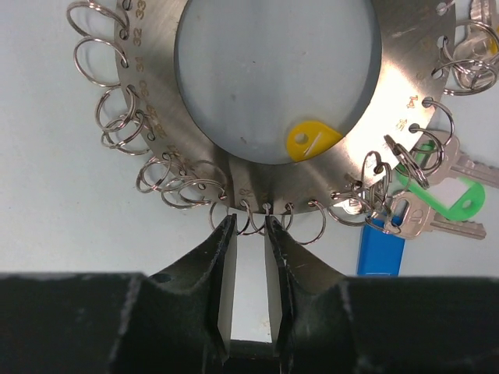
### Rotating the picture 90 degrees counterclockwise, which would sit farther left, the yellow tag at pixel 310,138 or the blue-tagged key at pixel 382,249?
the yellow tag

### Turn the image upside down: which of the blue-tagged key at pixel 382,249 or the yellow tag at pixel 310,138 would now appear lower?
the yellow tag

